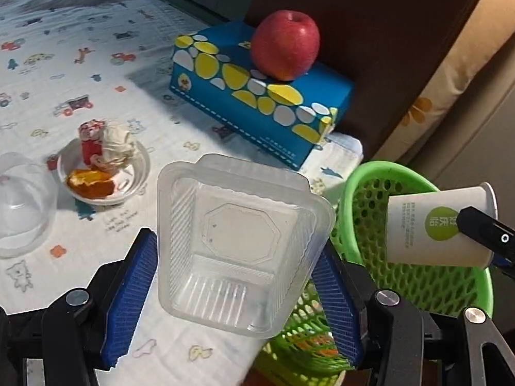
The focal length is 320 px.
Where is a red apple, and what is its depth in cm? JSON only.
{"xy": [286, 38], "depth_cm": 33.6}
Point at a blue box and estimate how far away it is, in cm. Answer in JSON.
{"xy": [286, 117], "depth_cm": 35.9}
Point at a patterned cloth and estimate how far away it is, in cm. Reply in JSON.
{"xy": [31, 62], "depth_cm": 39.3}
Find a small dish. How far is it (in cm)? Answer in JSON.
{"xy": [129, 180], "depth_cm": 30.8}
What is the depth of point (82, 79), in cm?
40.3
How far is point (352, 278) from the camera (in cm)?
8.7
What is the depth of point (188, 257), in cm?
13.4
